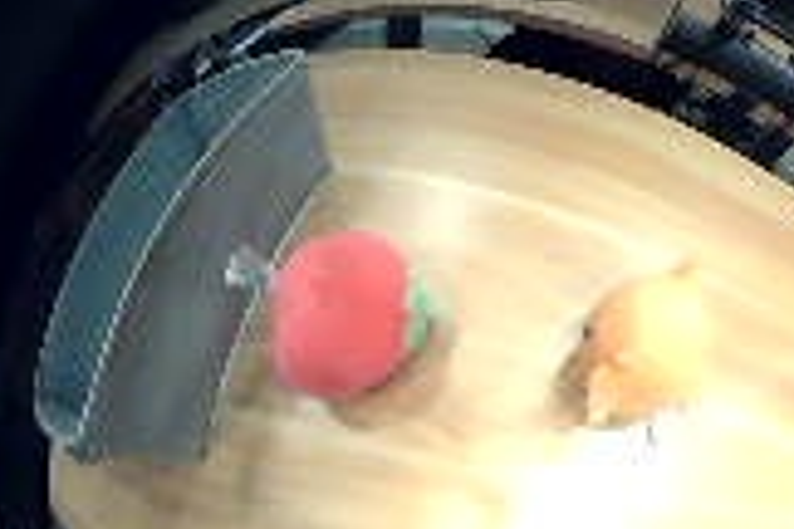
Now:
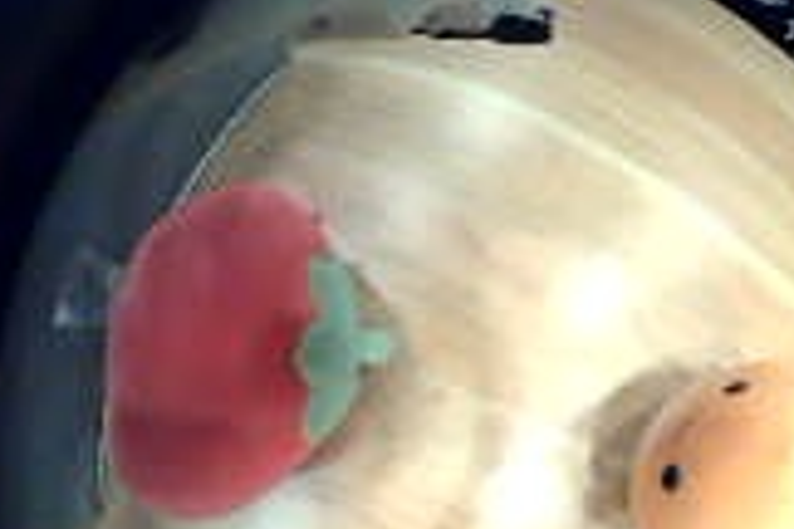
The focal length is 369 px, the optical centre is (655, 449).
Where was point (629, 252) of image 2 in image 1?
[563, 257]
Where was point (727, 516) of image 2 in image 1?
[611, 332]
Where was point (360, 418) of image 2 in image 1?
[421, 361]
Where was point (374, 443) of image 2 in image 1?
[430, 373]
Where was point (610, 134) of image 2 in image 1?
[540, 196]
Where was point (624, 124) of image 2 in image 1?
[548, 188]
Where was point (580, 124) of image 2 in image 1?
[522, 194]
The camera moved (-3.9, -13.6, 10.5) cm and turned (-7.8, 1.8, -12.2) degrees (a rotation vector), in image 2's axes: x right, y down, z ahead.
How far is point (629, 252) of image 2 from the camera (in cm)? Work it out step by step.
In image 1: (563, 257)
Lens distortion: too large to triangulate
Estimated depth ≈ 19.6 cm
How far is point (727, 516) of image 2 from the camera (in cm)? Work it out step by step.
In image 1: (611, 332)
Lens distortion: small
Corrected for the turn = (611, 332) rotated by (7.8, -1.8, 12.2) degrees = (629, 265)
Parallax in y = 265 − 516 = -251 px
Pixels from centre = 265 − 449 = -184 px
Depth = (focal length × move down − pixels from centre × move ahead) / parallax = (369 × (-13.6) − (-184) × 10.5) / (-251) = (-5018.4 − (-1932)) / (-251) = -3086.4 / (-251) = 12.3 cm
